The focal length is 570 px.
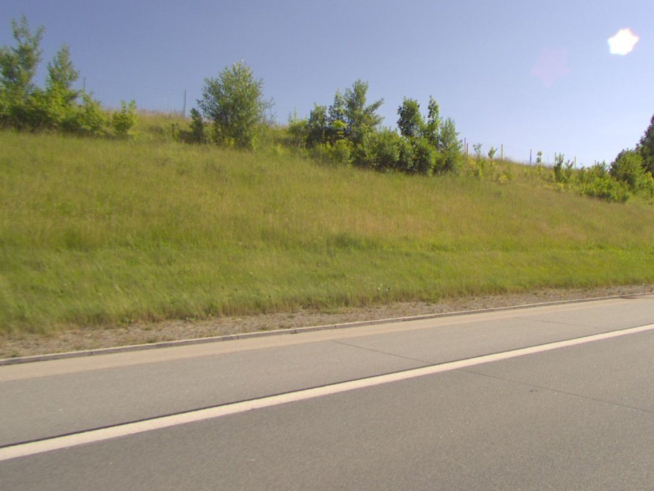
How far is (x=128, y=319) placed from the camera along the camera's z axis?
33.5 feet

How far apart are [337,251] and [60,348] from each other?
8.26 metres

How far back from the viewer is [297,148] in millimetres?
25073

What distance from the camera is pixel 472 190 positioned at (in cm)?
2720

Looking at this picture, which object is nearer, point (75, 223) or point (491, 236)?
point (75, 223)

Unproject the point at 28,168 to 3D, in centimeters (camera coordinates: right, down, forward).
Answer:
(-743, -186, 1484)

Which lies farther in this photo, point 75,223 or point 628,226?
point 628,226

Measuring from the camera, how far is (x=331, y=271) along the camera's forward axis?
1423 centimetres

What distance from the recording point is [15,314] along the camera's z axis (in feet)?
31.0

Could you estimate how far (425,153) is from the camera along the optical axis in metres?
28.1

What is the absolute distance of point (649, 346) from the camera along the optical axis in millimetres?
8275

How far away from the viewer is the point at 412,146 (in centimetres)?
2793

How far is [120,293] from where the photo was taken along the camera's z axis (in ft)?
34.8

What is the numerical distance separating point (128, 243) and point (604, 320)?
33.5 ft

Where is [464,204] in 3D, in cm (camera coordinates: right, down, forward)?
(612, -175, 2477)

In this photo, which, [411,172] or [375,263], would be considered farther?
[411,172]

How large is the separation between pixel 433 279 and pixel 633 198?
34.8 m

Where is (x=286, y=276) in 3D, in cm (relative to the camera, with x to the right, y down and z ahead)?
(-92, 69, 1328)

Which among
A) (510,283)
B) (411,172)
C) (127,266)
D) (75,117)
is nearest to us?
(127,266)

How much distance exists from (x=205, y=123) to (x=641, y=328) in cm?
1767

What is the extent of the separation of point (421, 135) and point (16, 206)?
20.4 m

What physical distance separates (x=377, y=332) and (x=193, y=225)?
6336mm

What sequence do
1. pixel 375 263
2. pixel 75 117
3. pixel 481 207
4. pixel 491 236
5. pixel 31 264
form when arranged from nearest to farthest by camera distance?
1. pixel 31 264
2. pixel 375 263
3. pixel 75 117
4. pixel 491 236
5. pixel 481 207
